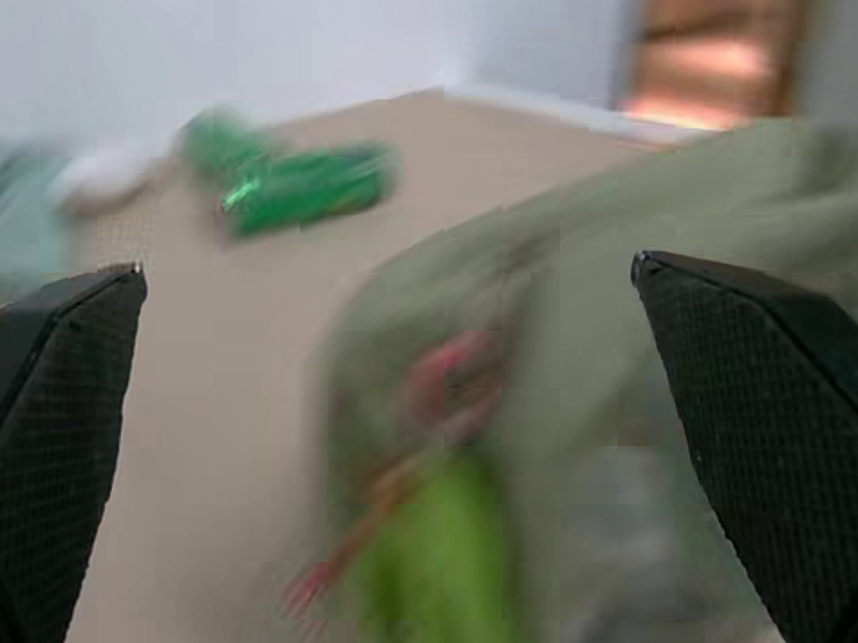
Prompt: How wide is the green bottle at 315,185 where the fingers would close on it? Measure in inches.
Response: 2.2in

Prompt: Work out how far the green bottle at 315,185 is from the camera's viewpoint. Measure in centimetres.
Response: 57.0cm

